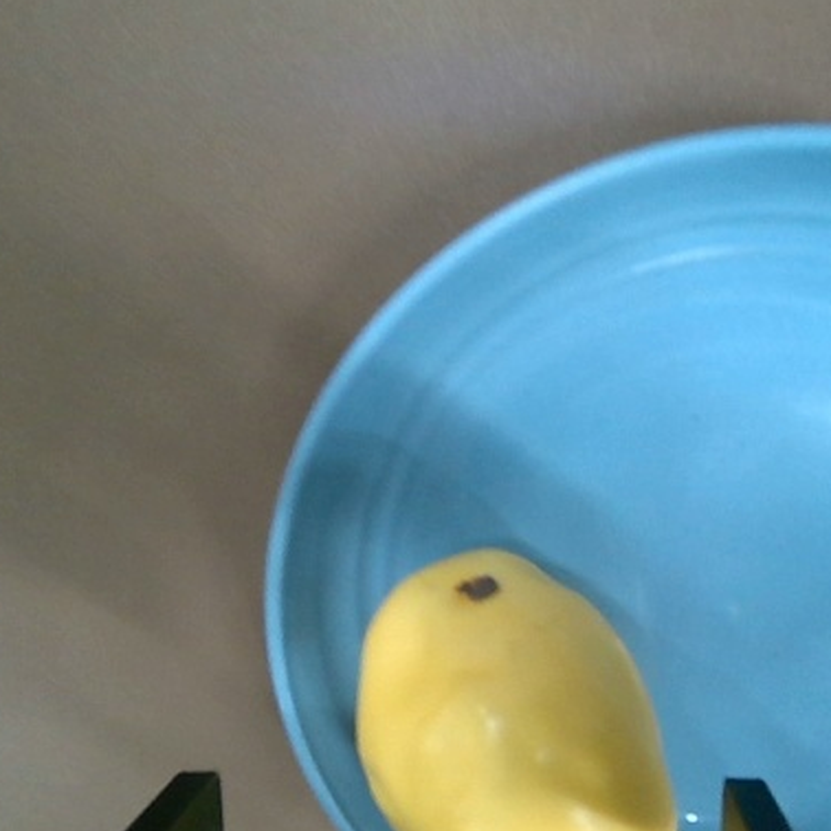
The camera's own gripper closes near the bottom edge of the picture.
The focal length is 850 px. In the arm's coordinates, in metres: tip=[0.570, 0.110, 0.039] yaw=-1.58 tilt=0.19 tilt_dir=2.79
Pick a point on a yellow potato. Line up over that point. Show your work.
Yellow potato: pixel (519, 759)
Going straight down, the gripper lands at: (479, 796)
Offset right in the image ≈ 0.010 m
Offset up in the image ≈ 0.020 m
Image right, in the arm's axes = (cos(yaw), sin(yaw)) = (cos(-1.58), sin(-1.58)) = (-0.009, -1.000)
Image up, in the arm's axes = (-sin(yaw), cos(yaw)) = (1.000, -0.009)
Move = offset right × image right + offset up × image up = 0.010 × (-0.009, -1.000) + 0.020 × (1.000, -0.009) = (0.020, -0.010) m
Target = tip + move = (0.570, 0.110) + (0.020, -0.010) = (0.590, 0.100) m
Length of the move = √(0.020² + (-0.010)²) = 0.022 m
Already lined up (within 0.02 m)? 0.022 ≥ 0.02, so no
